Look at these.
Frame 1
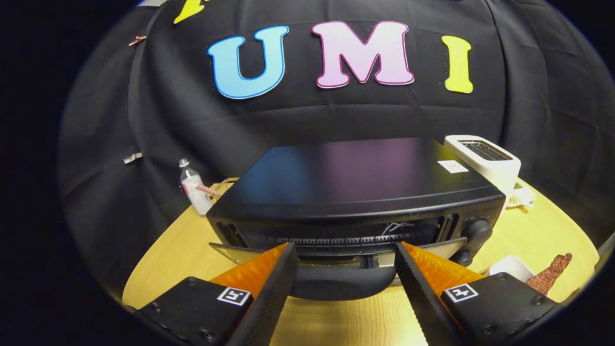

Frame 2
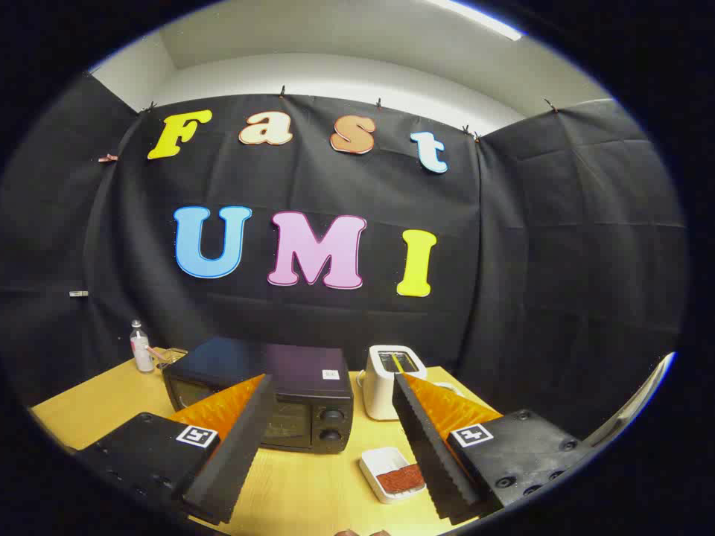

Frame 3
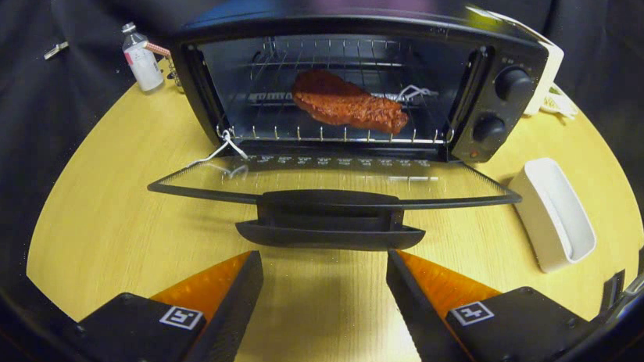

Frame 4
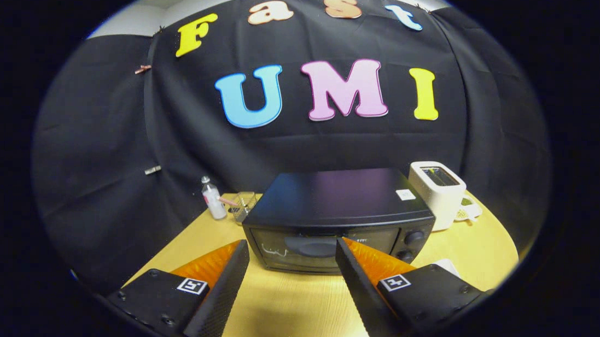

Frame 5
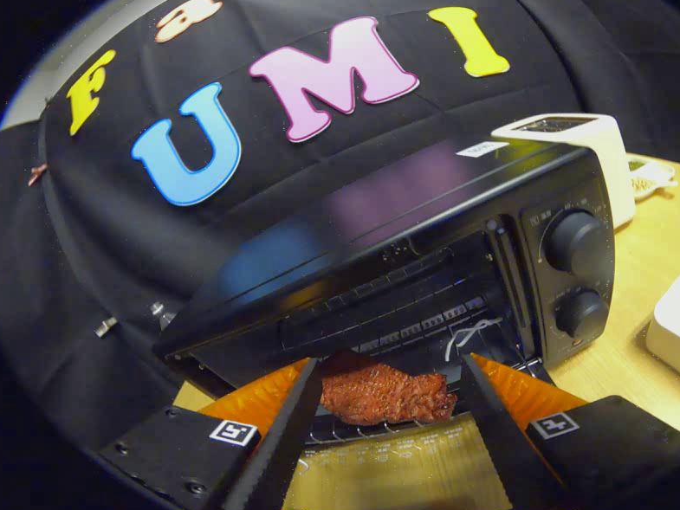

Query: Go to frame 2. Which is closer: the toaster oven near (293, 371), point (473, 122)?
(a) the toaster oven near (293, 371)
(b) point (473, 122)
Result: (a) the toaster oven near (293, 371)
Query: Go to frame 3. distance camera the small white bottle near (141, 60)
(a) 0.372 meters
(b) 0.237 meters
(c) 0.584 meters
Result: (a) 0.372 meters
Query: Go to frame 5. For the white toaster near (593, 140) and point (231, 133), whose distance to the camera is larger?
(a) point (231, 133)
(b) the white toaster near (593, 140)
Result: (a) point (231, 133)
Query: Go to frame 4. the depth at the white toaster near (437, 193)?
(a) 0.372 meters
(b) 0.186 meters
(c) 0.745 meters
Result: (a) 0.372 meters
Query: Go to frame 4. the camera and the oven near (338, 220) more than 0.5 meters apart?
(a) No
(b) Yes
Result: (a) No
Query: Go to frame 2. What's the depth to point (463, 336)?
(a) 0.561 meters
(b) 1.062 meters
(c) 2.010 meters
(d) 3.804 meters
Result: (b) 1.062 meters
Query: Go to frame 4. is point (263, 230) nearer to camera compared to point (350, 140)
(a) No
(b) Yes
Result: (b) Yes
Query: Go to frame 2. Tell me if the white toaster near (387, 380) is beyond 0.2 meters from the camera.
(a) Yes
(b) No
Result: (a) Yes
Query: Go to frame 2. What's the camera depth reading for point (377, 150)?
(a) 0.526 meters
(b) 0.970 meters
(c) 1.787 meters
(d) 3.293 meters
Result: (b) 0.970 meters
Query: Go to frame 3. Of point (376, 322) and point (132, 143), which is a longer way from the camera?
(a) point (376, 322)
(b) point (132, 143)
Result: (b) point (132, 143)
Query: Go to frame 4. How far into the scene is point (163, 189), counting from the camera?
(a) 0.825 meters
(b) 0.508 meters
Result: (a) 0.825 meters
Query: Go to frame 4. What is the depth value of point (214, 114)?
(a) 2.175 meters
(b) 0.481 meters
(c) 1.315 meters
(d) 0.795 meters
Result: (d) 0.795 meters
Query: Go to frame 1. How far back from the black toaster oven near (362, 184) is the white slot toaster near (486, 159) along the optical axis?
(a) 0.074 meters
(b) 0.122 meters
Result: (a) 0.074 meters
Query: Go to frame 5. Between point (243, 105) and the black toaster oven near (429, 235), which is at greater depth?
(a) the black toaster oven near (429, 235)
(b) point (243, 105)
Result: (b) point (243, 105)
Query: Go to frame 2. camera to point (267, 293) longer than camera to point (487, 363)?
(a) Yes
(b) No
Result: (b) No
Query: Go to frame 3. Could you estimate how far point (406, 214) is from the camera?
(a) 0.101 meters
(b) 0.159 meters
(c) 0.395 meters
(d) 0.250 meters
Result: (d) 0.250 meters
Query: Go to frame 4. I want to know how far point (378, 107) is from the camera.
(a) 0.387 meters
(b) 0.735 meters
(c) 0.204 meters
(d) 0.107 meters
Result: (b) 0.735 meters
